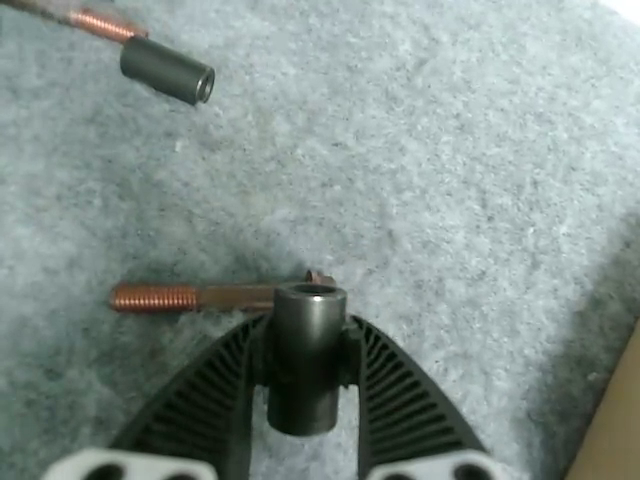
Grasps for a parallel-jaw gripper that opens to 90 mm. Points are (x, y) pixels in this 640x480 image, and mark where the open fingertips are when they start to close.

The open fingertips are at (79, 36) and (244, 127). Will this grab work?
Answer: Yes

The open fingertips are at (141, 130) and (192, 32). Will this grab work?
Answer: Yes

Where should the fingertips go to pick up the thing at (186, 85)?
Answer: [[144, 107], [188, 50]]

